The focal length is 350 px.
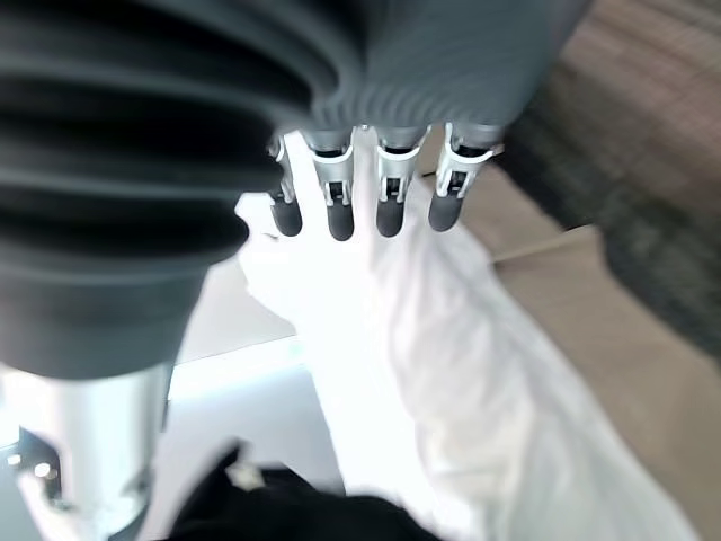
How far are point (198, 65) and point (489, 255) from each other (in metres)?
0.48

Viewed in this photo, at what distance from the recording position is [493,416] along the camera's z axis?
1.236ft

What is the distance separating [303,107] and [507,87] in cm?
4.8

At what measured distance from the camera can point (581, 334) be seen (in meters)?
0.43

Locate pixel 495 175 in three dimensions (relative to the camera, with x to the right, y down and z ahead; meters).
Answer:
(0.246, -0.182, 0.577)

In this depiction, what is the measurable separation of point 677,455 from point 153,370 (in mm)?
499

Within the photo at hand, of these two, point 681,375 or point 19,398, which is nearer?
point 19,398

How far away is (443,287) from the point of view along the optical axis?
17.69 inches

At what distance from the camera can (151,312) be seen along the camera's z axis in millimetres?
74

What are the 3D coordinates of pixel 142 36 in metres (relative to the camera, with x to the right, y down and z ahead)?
(-0.029, -0.036, 0.051)

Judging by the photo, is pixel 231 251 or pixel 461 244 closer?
pixel 231 251

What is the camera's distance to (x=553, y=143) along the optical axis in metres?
0.81

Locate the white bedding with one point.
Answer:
[452,382]

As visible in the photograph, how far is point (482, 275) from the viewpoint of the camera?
460 mm

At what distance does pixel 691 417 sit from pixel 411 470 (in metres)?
0.31

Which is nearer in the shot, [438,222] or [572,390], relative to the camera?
[438,222]

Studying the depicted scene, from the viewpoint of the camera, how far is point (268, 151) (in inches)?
2.96

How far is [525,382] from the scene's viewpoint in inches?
15.26
